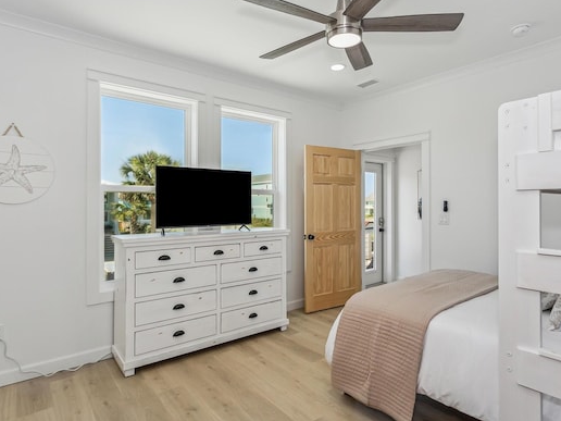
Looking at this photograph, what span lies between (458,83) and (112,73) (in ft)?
11.2

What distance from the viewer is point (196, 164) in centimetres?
345

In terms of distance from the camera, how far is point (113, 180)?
309cm

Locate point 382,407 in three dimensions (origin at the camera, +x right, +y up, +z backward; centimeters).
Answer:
(60, -115, -195)

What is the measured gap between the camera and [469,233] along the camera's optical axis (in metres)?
3.37

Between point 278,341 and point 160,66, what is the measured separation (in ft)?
9.44

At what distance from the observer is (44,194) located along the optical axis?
2687mm

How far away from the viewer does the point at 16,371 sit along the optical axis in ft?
8.55

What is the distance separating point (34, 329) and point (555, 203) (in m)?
4.36

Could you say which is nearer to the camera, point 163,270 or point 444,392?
point 444,392

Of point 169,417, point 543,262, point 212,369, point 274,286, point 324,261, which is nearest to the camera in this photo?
point 543,262

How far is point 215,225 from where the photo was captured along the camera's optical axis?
323 cm

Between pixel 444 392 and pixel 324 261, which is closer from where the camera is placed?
pixel 444 392

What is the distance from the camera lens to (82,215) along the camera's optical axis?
9.36ft

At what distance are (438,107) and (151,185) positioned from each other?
124 inches

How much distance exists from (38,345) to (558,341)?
338 centimetres

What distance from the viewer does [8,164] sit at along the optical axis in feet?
8.36

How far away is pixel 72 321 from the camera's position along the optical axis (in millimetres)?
2828

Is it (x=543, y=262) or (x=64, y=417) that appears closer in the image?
(x=543, y=262)

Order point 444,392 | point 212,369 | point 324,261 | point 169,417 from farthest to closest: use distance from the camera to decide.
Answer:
point 324,261 → point 212,369 → point 169,417 → point 444,392

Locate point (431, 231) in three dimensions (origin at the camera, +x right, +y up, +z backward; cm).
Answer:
(170, -23, -368)

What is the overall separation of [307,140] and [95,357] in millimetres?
3232

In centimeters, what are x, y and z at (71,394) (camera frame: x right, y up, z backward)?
(-147, -129, -242)
